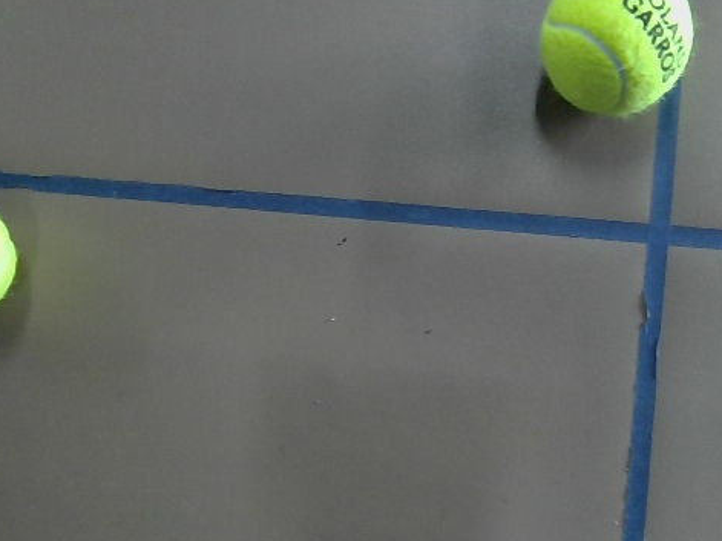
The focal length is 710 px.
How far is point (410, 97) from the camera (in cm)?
37.4
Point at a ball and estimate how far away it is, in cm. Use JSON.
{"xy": [618, 31], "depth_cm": 30.0}
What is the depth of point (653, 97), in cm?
32.1
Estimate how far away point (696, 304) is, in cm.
35.0
